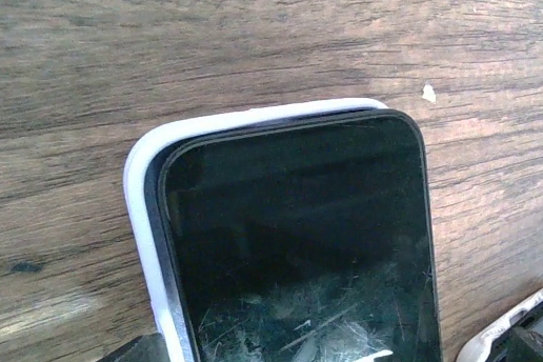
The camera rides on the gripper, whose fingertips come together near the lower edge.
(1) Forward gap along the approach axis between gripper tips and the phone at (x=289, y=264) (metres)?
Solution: 0.016 m
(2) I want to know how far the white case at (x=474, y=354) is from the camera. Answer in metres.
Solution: 0.163 m
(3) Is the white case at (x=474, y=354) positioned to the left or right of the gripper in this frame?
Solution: right
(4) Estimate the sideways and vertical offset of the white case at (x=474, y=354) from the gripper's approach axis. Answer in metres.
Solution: right by 0.055 m; down by 0.050 m
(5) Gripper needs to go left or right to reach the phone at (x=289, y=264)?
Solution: left
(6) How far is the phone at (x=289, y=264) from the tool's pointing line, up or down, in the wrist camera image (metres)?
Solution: up by 0.015 m
